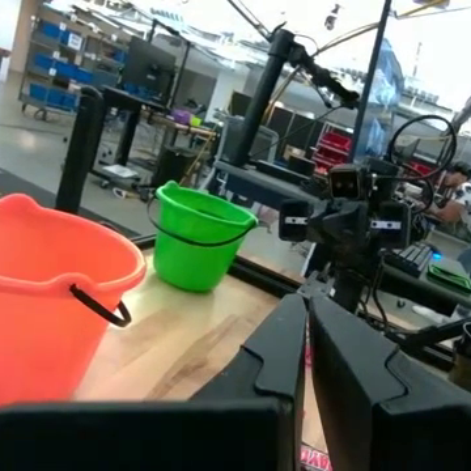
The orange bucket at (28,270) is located 37.2 cm from the end effector's fingertips.
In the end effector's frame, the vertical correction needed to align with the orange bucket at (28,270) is 10.7 cm down.
